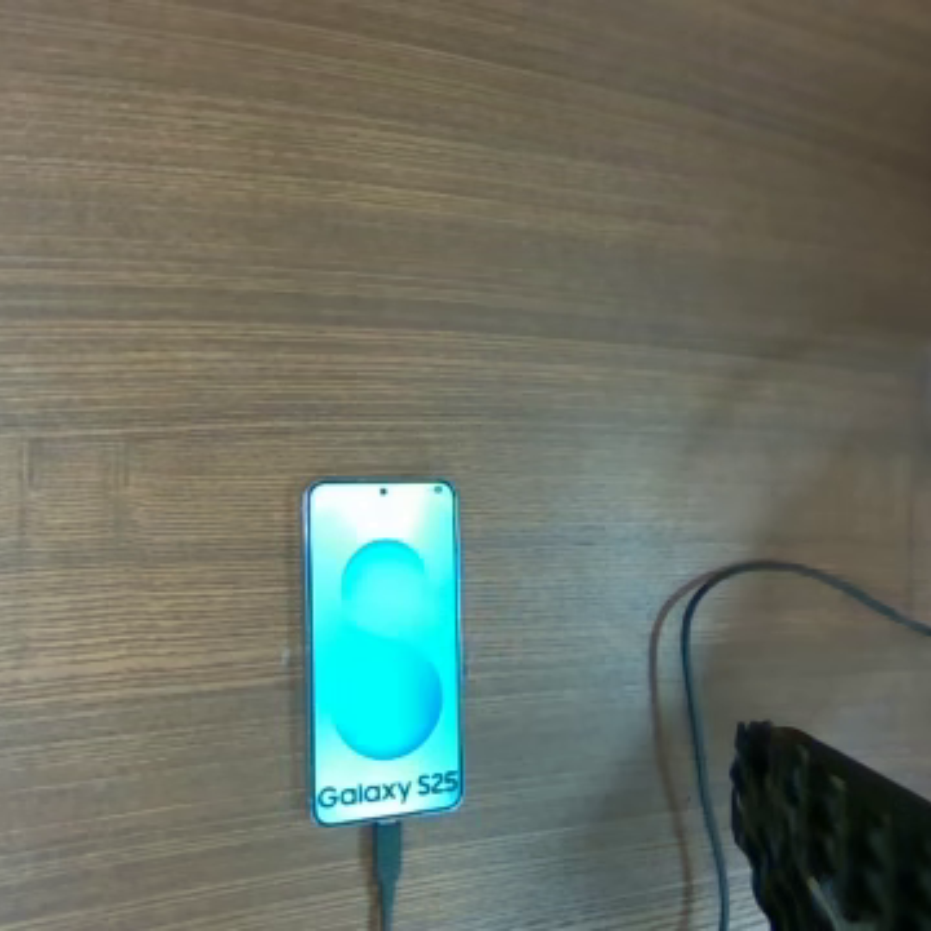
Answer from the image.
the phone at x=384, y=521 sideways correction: Right 0.01m
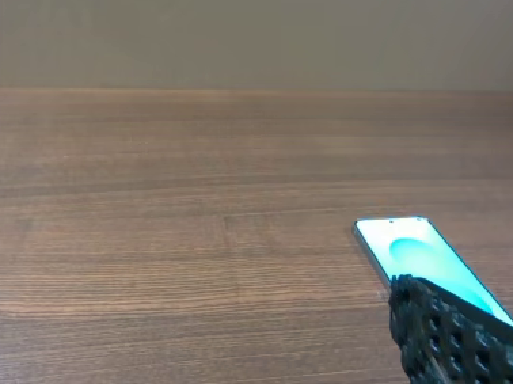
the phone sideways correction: Right 0.17m
